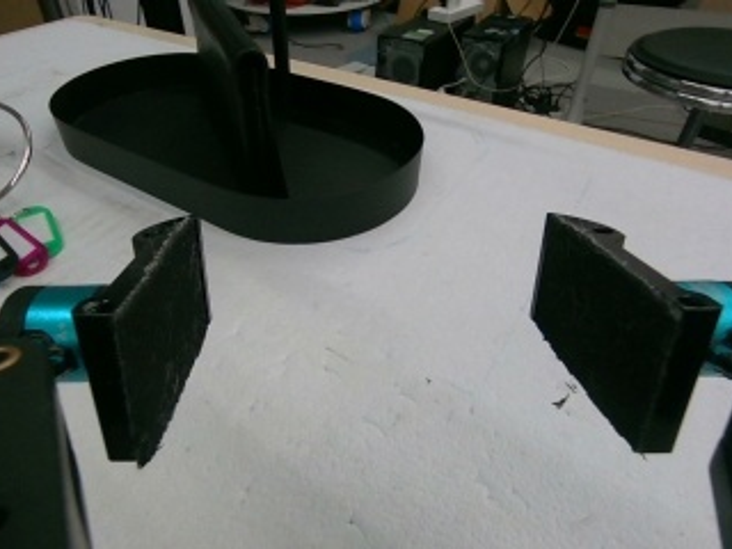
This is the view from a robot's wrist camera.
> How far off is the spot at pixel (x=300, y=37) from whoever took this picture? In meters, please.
The spot at pixel (x=300, y=37) has a depth from the camera of 2.744 meters.
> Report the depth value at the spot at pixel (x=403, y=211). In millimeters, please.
The estimated depth of the spot at pixel (x=403, y=211) from the camera is 305 millimeters.
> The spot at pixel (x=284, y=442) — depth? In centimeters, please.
The z-distance from the camera to the spot at pixel (x=284, y=442) is 18.6 centimeters.
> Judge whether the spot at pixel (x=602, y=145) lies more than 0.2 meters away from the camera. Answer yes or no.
Yes.
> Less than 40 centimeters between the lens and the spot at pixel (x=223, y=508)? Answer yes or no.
Yes.
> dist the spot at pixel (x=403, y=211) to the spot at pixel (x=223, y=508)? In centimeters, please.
Taking depth into account, the spot at pixel (x=403, y=211) and the spot at pixel (x=223, y=508) are 19.5 centimeters apart.
